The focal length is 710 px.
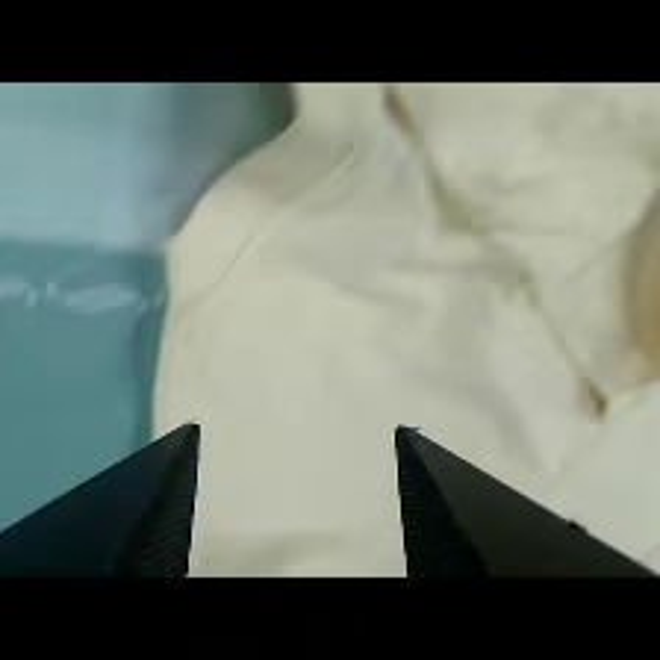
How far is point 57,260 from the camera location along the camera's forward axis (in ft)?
0.754

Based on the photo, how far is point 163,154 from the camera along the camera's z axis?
23.6 centimetres

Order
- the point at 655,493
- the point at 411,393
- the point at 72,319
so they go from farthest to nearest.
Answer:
1. the point at 655,493
2. the point at 411,393
3. the point at 72,319

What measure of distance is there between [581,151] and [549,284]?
0.213 ft

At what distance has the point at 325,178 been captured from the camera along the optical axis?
0.891ft

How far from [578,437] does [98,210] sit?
0.305 metres

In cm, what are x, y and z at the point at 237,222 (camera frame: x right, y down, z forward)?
(-2.6, -4.3, 25.8)

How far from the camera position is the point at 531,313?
35.4cm

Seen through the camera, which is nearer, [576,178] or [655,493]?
[576,178]

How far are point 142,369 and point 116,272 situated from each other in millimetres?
38

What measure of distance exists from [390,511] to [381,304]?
0.109 metres

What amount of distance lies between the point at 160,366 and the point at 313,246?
7.5 centimetres

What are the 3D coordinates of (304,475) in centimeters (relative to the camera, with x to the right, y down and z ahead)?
(-0.1, 6.0, 31.3)

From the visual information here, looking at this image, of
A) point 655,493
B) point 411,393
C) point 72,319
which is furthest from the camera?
point 655,493

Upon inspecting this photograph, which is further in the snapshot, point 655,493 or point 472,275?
point 655,493

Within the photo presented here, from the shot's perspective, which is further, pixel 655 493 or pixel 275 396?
pixel 655 493

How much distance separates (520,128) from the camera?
31.4cm

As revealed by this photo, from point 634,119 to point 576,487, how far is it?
21.4cm

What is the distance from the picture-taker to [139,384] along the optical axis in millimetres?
258

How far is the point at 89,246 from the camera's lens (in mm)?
234

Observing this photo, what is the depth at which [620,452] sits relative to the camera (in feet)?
1.448

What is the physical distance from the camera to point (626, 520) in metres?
0.476

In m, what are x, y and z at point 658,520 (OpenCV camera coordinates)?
(0.247, 0.126, 0.499)
